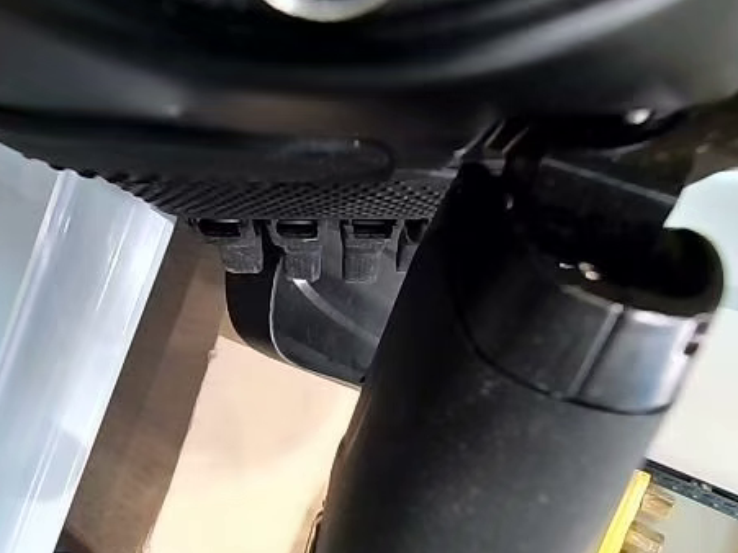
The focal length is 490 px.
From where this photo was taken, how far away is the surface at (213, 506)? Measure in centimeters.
Roughly 26.8 centimeters from the viewpoint.
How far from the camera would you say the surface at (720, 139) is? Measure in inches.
Close to 2.4 inches.
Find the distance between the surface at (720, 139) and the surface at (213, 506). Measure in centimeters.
Around 28.4 centimeters, point to point.
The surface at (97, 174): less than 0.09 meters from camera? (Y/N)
Y
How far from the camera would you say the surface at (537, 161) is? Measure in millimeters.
The depth is 61 millimeters.
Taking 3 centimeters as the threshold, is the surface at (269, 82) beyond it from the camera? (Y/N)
Y
